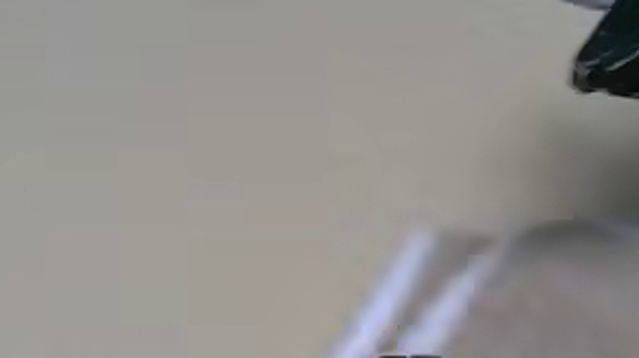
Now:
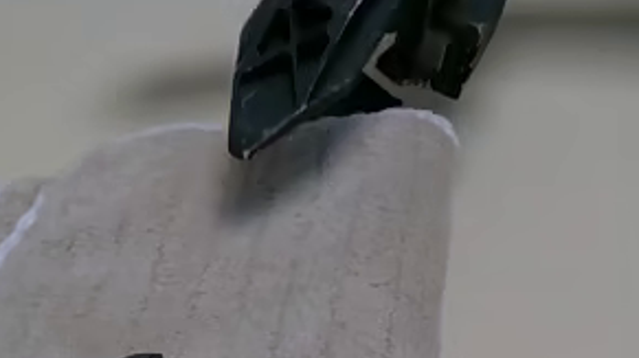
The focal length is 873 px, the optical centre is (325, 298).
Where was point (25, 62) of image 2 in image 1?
[386, 68]
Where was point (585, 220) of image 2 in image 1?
out of view
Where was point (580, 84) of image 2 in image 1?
out of view
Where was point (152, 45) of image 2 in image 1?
[531, 80]
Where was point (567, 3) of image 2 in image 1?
out of view
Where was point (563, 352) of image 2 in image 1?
out of view
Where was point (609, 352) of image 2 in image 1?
out of view
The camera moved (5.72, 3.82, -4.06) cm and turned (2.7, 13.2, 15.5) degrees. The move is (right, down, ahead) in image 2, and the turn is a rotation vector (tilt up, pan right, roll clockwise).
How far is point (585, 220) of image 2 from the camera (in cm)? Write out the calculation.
Same point in image 1: out of view, so can't triangulate
Depth by eye: about 27.9 cm
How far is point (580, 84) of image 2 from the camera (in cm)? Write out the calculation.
Same point in image 1: out of view, so can't triangulate
Depth by eye: about 34.0 cm
